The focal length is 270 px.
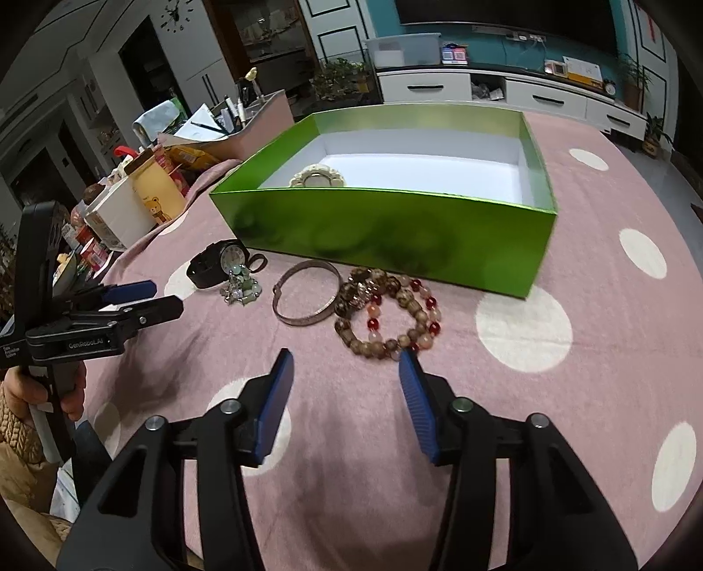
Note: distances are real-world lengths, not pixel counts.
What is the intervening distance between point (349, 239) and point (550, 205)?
136 millimetres

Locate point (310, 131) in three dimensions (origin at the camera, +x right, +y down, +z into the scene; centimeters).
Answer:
(-5.1, -21.2, 32.7)

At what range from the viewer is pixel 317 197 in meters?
0.171

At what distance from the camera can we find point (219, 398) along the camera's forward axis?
0.168 meters

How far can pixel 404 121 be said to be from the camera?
11.09 inches

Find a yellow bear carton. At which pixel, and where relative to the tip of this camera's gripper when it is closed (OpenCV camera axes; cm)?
[158, 189], offset (-32.4, -20.1, 22.9)

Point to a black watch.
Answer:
[215, 264]

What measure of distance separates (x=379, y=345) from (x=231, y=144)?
0.486m

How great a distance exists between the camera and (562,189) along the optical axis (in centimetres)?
21.8

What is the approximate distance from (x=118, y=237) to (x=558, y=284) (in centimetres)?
62.1

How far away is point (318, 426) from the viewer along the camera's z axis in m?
0.144

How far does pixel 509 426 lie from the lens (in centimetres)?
6.7

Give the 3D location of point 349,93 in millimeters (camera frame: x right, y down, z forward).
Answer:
(12, -1399, 1610)

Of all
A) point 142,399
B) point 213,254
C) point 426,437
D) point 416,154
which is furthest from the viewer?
point 416,154

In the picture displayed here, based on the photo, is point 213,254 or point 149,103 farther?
point 149,103

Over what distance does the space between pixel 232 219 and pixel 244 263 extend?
0.148 feet

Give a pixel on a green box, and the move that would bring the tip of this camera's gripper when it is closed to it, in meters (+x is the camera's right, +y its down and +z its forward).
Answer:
[396, 229], offset (0.029, -0.072, 0.035)

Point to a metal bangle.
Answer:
[308,292]

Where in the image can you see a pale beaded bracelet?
(317, 179)

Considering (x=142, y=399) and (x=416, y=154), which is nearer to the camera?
(x=142, y=399)

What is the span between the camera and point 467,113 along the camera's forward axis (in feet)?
0.779

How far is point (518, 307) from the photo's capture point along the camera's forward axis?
0.157 metres
